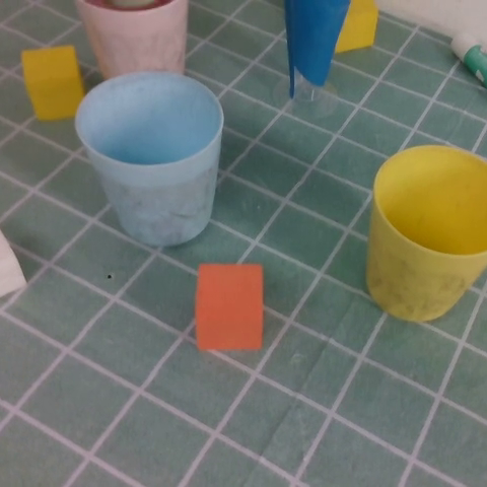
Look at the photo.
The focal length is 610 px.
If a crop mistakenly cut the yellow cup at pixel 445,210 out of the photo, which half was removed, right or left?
Right
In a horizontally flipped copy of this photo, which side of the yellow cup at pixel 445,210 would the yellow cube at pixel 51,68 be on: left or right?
Right
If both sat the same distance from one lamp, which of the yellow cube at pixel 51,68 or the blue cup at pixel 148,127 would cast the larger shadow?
The blue cup
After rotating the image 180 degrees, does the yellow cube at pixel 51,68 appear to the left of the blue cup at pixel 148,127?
No
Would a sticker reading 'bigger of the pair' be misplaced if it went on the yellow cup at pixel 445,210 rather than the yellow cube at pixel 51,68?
No
